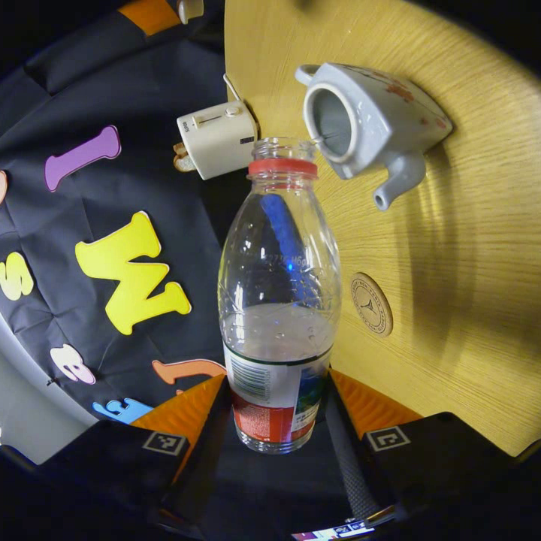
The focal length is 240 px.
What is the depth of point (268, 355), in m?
0.10
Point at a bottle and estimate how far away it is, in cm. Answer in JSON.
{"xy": [281, 286], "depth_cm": 9.4}
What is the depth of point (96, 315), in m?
0.62
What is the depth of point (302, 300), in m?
0.10
